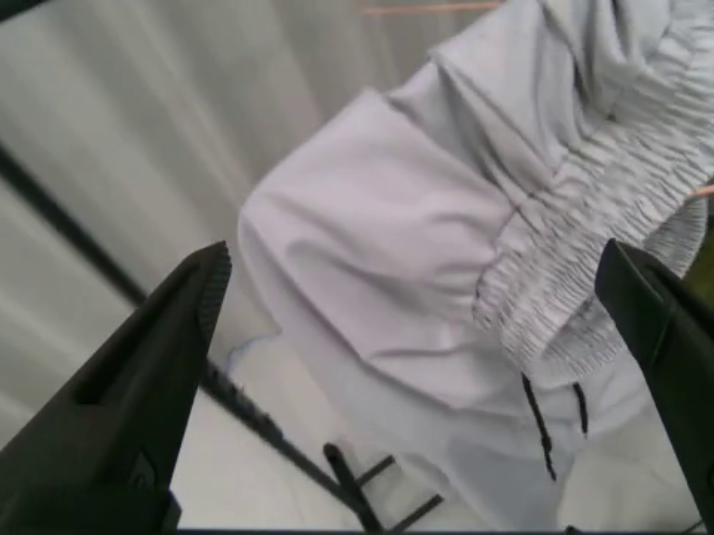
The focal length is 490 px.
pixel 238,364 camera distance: 154.0cm
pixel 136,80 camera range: 100.3cm
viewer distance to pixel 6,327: 120.2cm
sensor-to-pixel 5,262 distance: 108.0cm
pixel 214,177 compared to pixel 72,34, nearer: pixel 72,34
